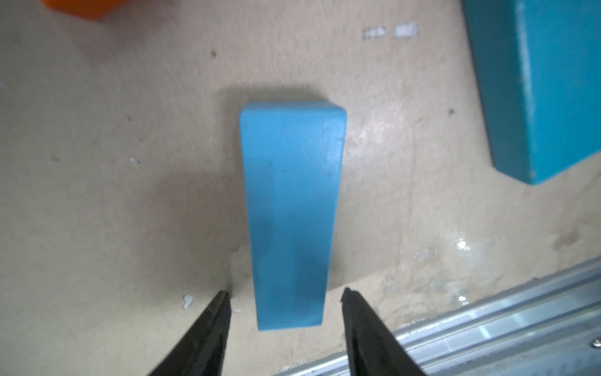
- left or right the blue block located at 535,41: Right.
